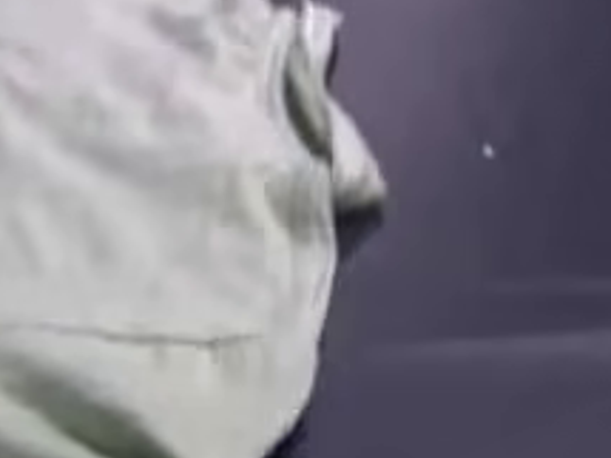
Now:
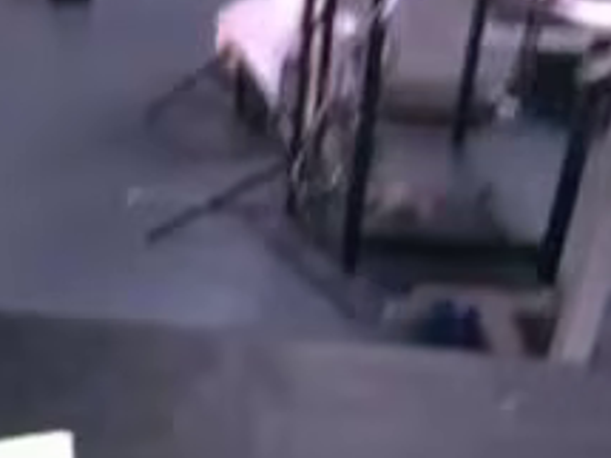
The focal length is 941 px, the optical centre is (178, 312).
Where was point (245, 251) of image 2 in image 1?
hidden
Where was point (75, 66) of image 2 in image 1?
out of view
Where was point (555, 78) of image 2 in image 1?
out of view
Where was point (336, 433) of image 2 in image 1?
out of view
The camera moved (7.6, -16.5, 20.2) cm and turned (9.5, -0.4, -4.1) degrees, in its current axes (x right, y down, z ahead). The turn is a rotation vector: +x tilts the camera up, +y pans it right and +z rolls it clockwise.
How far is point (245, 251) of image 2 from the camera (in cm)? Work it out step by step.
In image 1: hidden, so can't triangulate
Depth ~ 243.5 cm
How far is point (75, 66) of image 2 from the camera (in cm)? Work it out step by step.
In image 1: out of view, so can't triangulate
Depth ~ 397.8 cm
